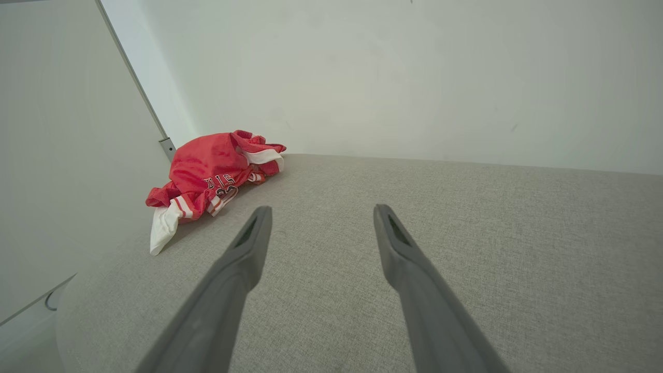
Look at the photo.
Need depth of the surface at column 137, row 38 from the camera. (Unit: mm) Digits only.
901

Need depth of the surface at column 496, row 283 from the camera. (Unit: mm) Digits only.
190

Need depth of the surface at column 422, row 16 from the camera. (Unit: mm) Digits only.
476

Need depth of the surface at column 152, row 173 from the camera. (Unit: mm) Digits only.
1055

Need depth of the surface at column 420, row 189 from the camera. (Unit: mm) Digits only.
326

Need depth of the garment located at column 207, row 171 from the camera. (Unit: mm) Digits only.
390

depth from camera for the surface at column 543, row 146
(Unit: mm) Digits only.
474

